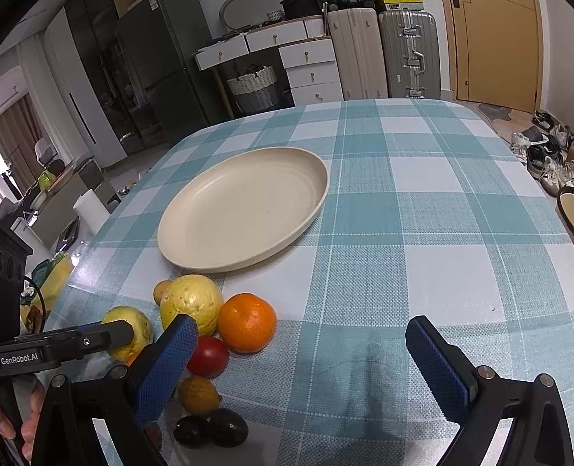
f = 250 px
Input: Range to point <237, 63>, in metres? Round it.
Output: About 2.00 meters from the camera.
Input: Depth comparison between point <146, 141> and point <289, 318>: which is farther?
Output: Point <146, 141>, by depth.
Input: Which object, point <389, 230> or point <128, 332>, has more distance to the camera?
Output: It would be point <389, 230>.
